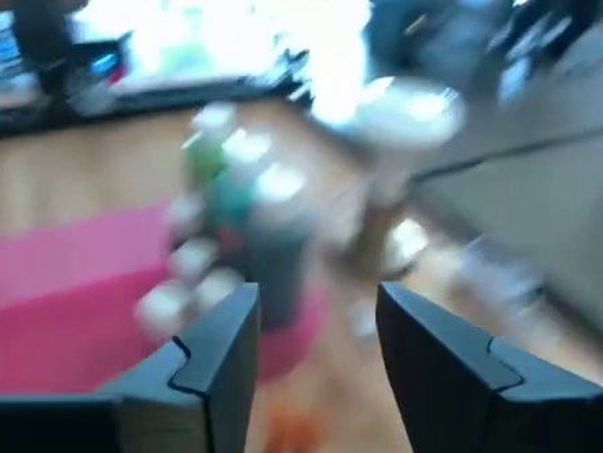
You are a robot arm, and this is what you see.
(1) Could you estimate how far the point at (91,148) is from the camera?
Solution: around 0.618 meters
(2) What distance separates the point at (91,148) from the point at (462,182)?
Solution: around 2.078 meters
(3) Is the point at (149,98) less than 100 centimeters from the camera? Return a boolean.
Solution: true
